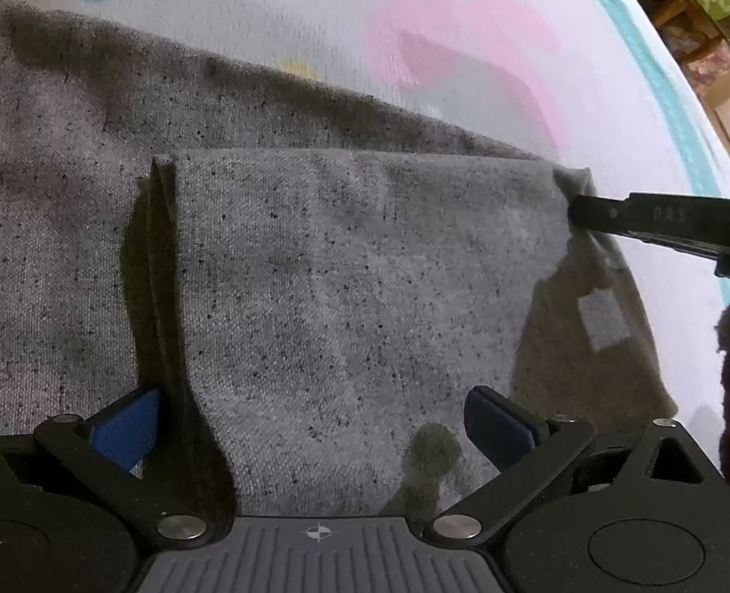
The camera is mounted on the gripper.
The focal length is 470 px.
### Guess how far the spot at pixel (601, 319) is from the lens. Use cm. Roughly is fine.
20 centimeters

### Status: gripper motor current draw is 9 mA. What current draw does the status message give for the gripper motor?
The gripper motor's current draw is 9 mA.

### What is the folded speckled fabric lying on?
A white patterned cloth

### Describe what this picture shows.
A black gripper with two fingers is over a piece of folded, speckled grey fabric on a light patterned cloth, while another dark tool touches the fabric's upper right corner.

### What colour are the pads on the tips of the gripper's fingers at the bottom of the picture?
The pads are dark blue.

